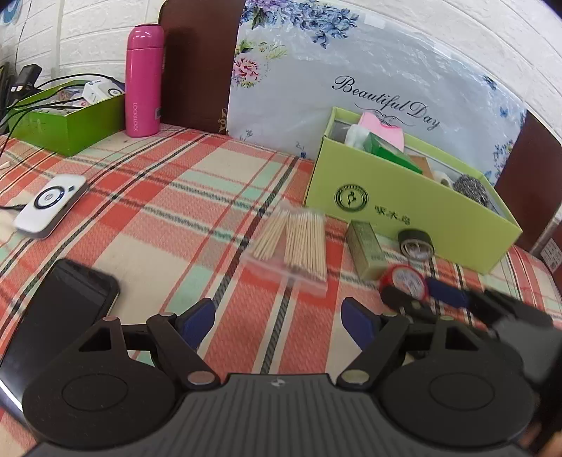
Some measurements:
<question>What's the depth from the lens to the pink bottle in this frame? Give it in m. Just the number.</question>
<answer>0.321</answer>
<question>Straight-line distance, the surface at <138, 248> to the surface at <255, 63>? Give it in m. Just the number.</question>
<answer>0.313</answer>
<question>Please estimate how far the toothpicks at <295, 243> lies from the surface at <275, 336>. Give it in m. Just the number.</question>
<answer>0.092</answer>
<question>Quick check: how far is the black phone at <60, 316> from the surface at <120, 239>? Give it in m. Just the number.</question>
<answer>0.095</answer>
